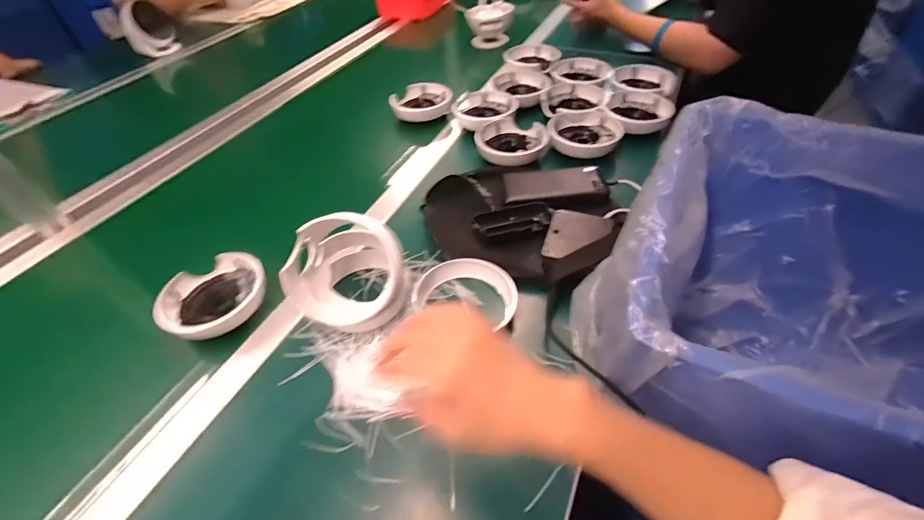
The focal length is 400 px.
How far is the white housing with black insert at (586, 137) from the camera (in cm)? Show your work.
Edges: (550, 137), (625, 131)
Real size: about 13.1 cm
Size in pixels = sqrt((625 - 550)^2 + (137 - 131)^2) = 75 px
Depth = focal length * real size / size in pixels = 400 * 13.1 / 75 = 69.9 cm
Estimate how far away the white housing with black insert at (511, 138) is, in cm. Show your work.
Edges: (474, 140), (550, 140)
Real size: about 13.3 cm
Size in pixels = 550 - 474 = 76 px
Depth = focal length * real size / size in pixels = 400 * 13.3 / 76 = 70.0 cm
